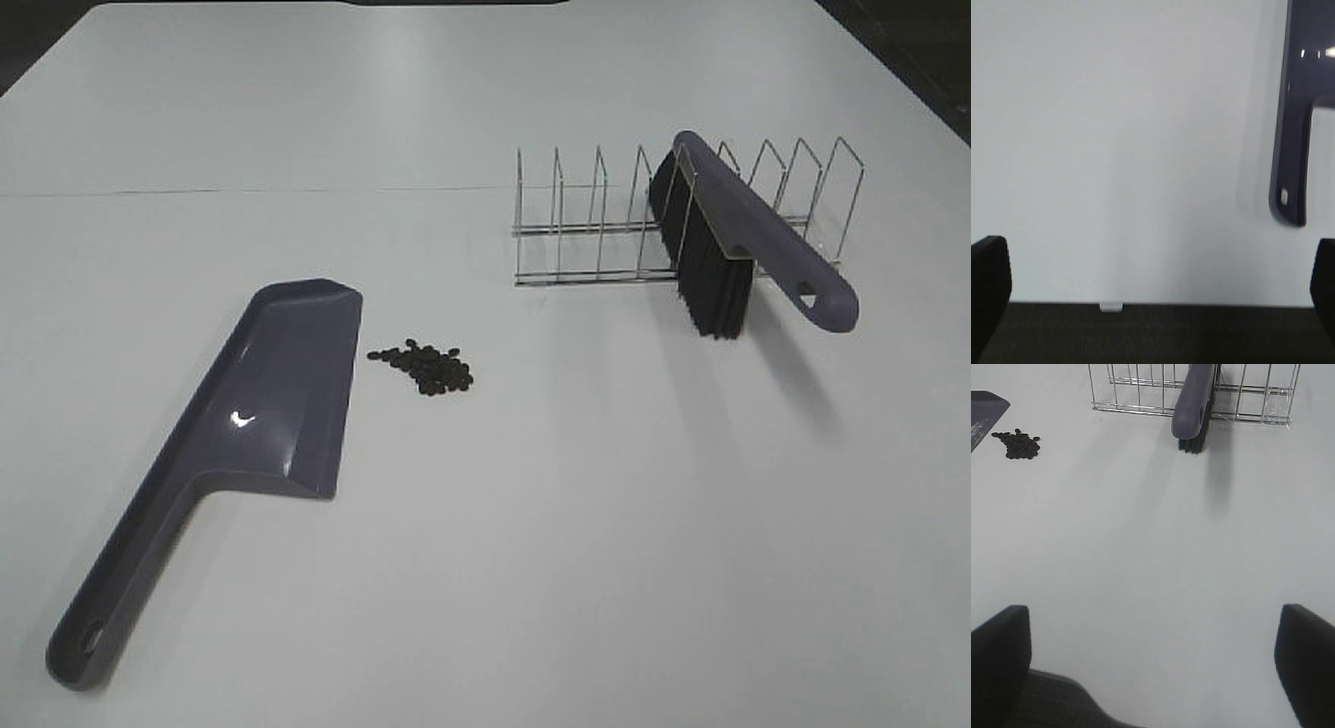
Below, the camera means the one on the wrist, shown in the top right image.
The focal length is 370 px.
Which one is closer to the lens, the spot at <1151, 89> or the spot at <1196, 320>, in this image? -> The spot at <1196, 320>.
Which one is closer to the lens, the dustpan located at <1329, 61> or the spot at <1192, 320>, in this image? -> The spot at <1192, 320>.
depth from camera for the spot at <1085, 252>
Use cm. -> About 34.5 centimeters.
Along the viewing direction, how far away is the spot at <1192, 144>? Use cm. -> About 37.5 centimeters.
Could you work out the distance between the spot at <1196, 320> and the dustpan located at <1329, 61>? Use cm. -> About 29.9 centimeters.
